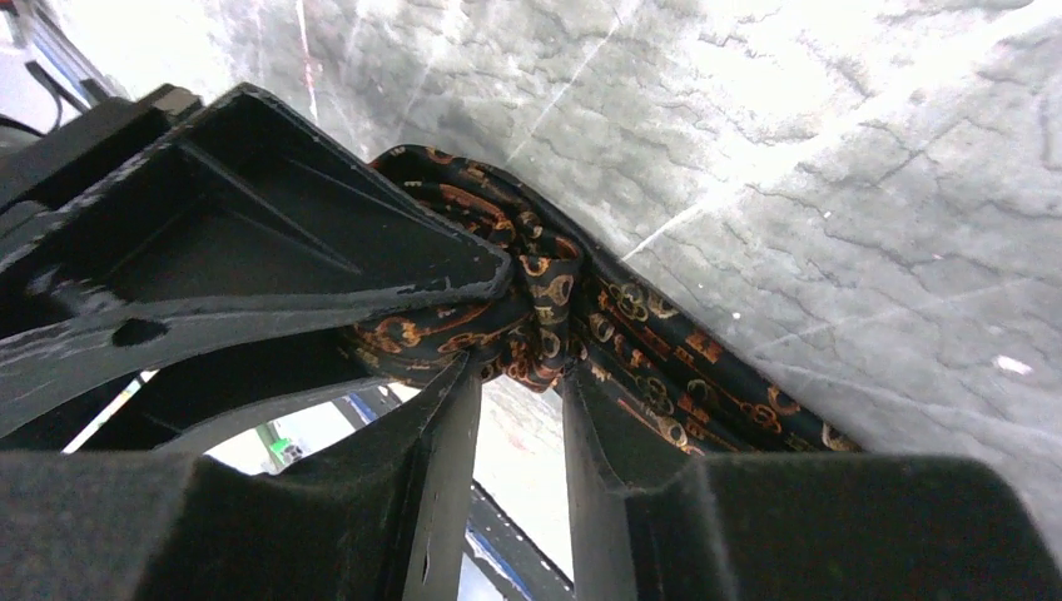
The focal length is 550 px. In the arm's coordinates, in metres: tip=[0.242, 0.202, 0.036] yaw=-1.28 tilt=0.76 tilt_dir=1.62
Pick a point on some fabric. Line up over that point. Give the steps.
Fabric: at (580, 312)
Going straight down, the gripper lands at: (537, 352)
Error right in the picture ≈ 0.004 m
Error up in the picture ≈ 0.010 m
Picture right, in the arm's axes = (cos(yaw), sin(yaw)) = (cos(-1.28), sin(-1.28)) = (0.287, -0.958)
Picture up, in the arm's axes = (-sin(yaw), cos(yaw)) = (0.958, 0.287)
Move = error right · picture right + error up · picture up = 0.004 · (0.287, -0.958) + 0.010 · (0.958, 0.287) = (0.011, -0.001) m
New position = tip + move = (0.242, 0.202) + (0.011, -0.001) = (0.253, 0.201) m
Length of the move = √(0.011² + (-0.001)²) = 0.011 m
Lined up before moving (within 0.02 m)? 0.011 < 0.02, so yes
